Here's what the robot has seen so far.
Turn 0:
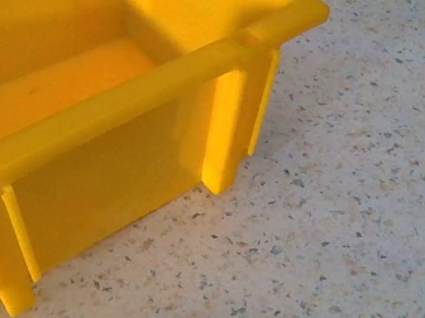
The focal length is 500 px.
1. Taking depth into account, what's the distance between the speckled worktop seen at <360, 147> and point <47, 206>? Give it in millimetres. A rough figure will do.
151 millimetres
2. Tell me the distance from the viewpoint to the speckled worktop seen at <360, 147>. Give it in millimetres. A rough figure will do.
233 millimetres
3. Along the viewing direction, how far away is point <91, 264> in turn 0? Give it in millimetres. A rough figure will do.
181 millimetres
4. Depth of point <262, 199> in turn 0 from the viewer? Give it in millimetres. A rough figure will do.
209 millimetres
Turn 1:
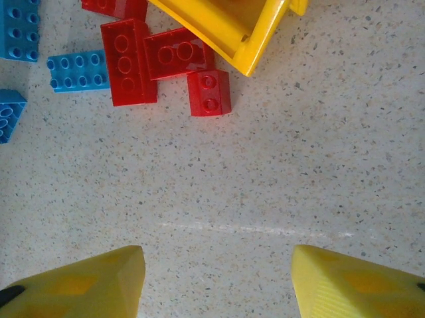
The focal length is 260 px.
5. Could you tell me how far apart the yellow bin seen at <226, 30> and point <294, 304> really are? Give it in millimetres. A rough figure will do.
236 millimetres
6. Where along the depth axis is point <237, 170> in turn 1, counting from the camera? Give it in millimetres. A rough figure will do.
222 millimetres
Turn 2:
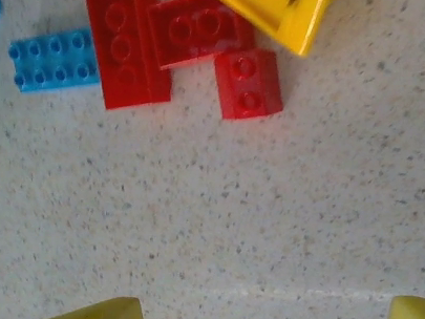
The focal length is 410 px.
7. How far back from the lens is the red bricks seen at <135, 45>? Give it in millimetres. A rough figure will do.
222 millimetres
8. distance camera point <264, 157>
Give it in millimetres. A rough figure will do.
225 millimetres
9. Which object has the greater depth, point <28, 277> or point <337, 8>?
point <28, 277>
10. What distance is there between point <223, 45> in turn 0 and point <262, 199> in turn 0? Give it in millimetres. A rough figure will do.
83 millimetres
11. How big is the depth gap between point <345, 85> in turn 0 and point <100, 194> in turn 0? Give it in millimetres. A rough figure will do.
105 millimetres
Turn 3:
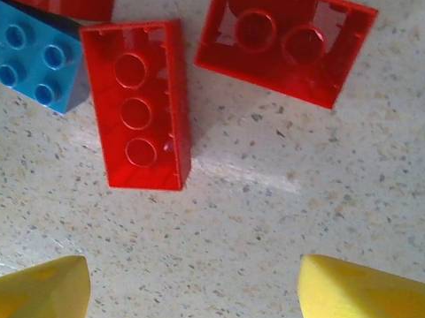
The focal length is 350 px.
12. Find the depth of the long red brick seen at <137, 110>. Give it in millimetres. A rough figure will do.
128 millimetres
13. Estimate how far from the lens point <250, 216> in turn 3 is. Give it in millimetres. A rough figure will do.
165 millimetres
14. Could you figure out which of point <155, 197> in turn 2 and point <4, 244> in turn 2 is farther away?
point <4, 244> in turn 2
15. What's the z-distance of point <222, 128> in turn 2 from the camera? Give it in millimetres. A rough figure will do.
234 millimetres
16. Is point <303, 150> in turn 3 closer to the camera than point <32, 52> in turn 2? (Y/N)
Y
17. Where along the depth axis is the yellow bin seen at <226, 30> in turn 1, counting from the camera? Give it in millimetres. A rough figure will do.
157 millimetres
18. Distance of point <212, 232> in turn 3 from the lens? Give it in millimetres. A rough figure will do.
173 millimetres
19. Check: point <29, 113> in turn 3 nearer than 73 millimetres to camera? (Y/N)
N
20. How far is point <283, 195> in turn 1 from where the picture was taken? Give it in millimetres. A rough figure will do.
215 millimetres
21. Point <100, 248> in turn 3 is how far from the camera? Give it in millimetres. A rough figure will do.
190 millimetres
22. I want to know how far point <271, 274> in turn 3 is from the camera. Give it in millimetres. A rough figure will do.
179 millimetres
